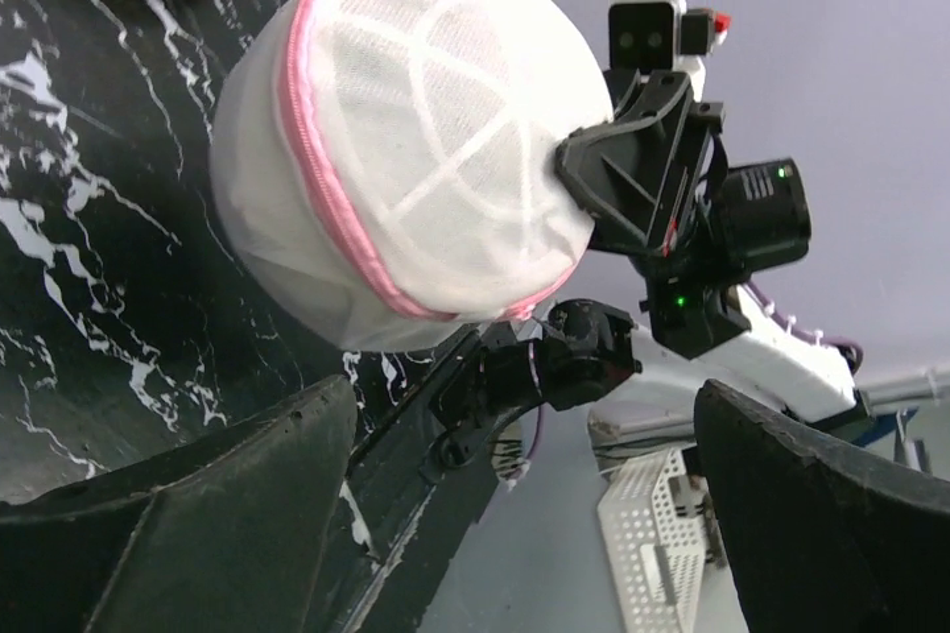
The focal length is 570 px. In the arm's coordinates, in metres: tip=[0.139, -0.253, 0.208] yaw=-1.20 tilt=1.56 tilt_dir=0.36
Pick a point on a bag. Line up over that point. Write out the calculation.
Bag: at (408, 230)
Going straight down, the gripper lands at: (49, 502)
Gap right in the picture ≈ -0.012 m (measured in the arm's xy plane; from this camera angle, the point appears right of the landing spot)
Gap up in the picture ≈ 0.068 m
Picture right, in the arm's axes = (cos(yaw), sin(yaw)) = (cos(-1.20), sin(-1.20)) = (0.362, -0.932)
Picture up, in the arm's axes = (-sin(yaw), cos(yaw)) = (0.932, 0.362)
Move = gap right × picture right + gap up × picture up = -0.012 × (0.362, -0.932) + 0.068 × (0.932, 0.362) = (0.059, 0.036) m
Target = tip + move = (0.139, -0.253) + (0.059, 0.036) = (0.198, -0.217) m
Length of the move = √(0.059² + 0.036²) = 0.069 m
Lined up before moving (within 0.02 m)? 0.069 ≥ 0.02, so no
